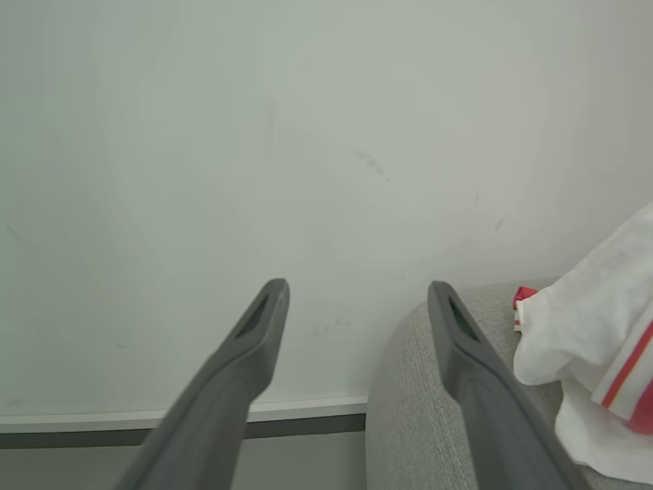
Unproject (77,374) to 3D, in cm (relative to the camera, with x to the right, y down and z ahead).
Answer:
(-36.1, 18.9, 52.6)

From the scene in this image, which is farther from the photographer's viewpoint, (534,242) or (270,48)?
(534,242)

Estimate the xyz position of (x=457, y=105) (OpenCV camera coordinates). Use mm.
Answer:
(140, -150, 378)

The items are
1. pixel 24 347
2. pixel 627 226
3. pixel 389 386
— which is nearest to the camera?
pixel 627 226

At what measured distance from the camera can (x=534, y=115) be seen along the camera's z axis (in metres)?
0.378

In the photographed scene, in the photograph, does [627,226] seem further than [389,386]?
No

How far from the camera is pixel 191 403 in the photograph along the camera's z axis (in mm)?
67

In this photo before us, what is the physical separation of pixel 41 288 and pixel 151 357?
159mm

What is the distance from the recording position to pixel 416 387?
9.56 inches

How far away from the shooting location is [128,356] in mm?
514

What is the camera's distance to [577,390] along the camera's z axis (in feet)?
0.544

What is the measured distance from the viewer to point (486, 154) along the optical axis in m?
0.396

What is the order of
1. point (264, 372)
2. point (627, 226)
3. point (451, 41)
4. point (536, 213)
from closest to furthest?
point (264, 372), point (627, 226), point (451, 41), point (536, 213)

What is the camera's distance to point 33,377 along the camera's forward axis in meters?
0.529

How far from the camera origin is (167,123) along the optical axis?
39.3cm

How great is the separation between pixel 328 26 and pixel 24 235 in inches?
16.61

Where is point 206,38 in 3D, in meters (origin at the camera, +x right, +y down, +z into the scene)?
(-0.116, -0.199, 0.364)

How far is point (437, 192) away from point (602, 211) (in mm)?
222

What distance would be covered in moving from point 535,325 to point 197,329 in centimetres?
43.1

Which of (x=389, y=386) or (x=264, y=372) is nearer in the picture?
(x=264, y=372)

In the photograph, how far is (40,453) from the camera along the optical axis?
0.566m

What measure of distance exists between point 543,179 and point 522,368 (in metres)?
0.305

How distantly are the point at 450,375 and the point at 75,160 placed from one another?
0.462 m
